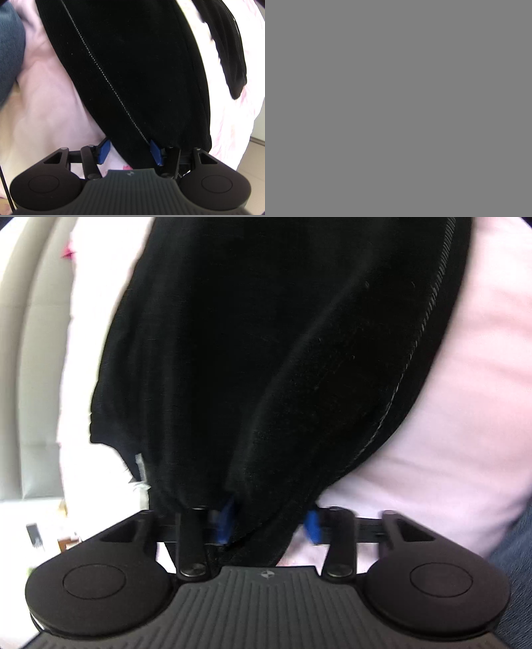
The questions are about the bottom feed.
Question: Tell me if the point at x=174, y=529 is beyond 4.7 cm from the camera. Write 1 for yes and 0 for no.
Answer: 1

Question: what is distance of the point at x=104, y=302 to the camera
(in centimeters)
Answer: 31.3 cm

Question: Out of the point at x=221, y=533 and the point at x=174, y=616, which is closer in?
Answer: the point at x=174, y=616

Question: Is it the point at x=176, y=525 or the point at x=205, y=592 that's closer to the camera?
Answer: the point at x=205, y=592

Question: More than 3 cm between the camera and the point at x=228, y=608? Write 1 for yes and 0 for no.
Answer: 1

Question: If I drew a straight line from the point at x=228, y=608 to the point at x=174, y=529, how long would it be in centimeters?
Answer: 4.7 cm

